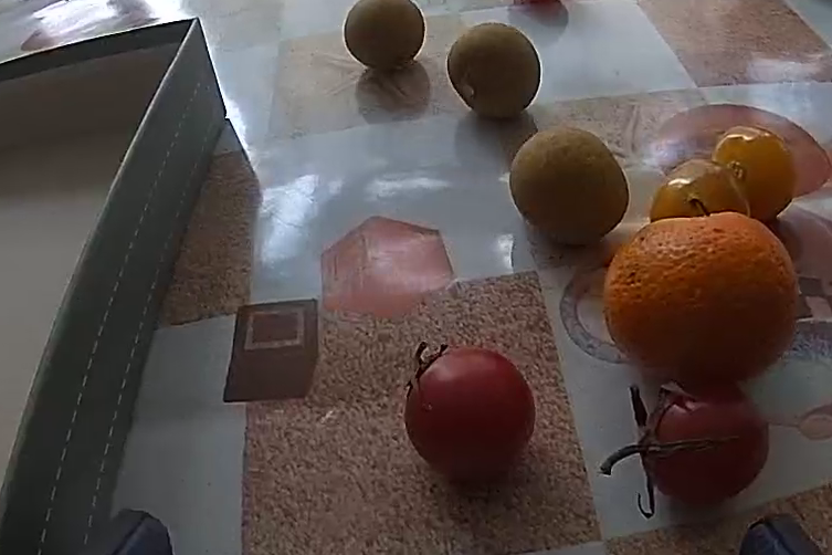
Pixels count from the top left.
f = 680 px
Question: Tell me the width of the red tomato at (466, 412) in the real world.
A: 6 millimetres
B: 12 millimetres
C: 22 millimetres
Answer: C

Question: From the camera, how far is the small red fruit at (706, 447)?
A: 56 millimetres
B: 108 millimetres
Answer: B

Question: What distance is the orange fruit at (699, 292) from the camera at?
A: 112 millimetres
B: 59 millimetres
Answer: A

